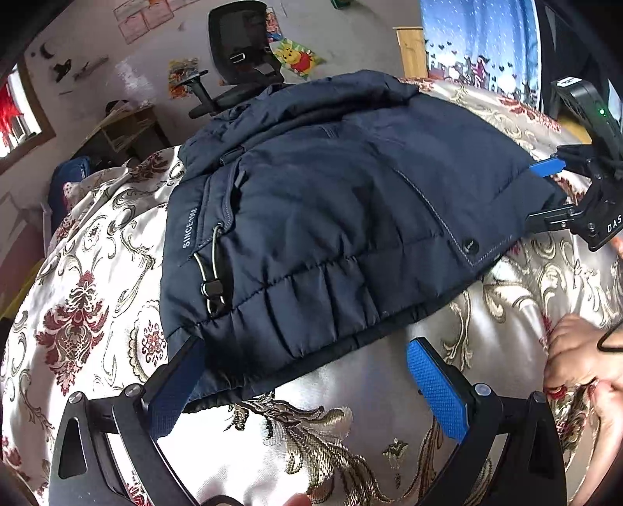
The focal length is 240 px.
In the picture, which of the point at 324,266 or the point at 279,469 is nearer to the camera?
the point at 279,469

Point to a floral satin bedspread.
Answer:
(97, 280)

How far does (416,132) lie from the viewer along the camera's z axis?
0.661ft

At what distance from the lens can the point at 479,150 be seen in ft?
0.495

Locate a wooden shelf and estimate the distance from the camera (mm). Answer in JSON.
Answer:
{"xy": [124, 132], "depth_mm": 813}

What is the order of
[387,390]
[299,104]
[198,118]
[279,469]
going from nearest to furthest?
[279,469]
[387,390]
[299,104]
[198,118]

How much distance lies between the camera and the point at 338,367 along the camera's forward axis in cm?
10.8

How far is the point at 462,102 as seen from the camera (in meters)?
0.308

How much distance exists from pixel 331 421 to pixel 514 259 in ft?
0.638

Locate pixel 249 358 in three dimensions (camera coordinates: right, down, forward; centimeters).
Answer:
(-2.7, 4.1, 10.3)

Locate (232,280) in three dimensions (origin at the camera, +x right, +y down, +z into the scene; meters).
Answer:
(-0.039, 0.005, 0.120)

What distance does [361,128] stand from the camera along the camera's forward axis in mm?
274

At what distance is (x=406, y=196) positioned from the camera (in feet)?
0.489

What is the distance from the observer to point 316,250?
0.121 meters

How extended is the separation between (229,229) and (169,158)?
580 mm

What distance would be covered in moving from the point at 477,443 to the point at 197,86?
1.351 meters

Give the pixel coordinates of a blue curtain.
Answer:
[479, 35]

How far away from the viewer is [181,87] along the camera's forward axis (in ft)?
4.164

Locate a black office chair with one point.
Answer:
[242, 59]

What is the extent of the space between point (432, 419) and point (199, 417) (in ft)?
0.406

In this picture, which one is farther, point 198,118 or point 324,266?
point 198,118

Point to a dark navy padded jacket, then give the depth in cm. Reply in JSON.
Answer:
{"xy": [330, 203], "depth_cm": 13.4}
